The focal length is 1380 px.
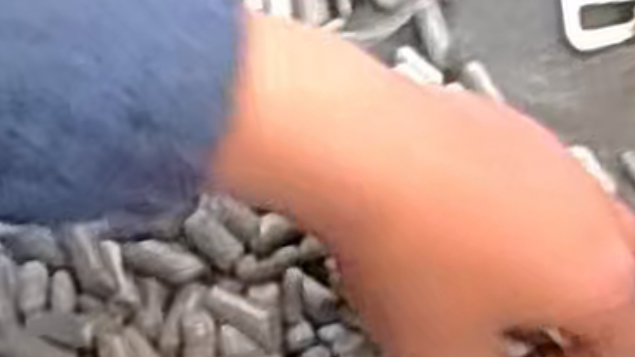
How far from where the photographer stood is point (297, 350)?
0.389 meters

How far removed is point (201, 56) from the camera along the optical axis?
28.4 cm

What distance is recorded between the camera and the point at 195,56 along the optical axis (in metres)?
0.284

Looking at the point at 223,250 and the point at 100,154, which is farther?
the point at 223,250

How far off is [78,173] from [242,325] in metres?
0.100

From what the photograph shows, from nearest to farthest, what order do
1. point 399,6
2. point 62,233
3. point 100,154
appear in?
point 100,154
point 62,233
point 399,6

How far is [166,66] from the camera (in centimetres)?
28.2

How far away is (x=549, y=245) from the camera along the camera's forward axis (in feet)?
1.068

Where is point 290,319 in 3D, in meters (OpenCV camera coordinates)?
(-0.007, 0.040, 0.390)

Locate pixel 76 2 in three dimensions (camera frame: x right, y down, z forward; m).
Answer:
(-0.047, -0.035, 0.278)

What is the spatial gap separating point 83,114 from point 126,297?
107 millimetres

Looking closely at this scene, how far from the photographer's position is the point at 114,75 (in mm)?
279

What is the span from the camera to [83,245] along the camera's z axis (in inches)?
14.98

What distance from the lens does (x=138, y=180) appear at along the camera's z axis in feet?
0.961

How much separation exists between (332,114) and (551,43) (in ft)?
0.473

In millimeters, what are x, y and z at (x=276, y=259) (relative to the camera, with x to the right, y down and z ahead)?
(-11, 23, 389)

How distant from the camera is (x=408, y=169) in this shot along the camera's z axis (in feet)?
1.013

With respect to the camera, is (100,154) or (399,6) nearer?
(100,154)

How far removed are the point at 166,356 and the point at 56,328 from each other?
2.9 centimetres

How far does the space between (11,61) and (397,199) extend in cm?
8.8

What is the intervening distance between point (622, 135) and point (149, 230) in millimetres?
147

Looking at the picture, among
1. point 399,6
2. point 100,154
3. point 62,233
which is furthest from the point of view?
point 399,6
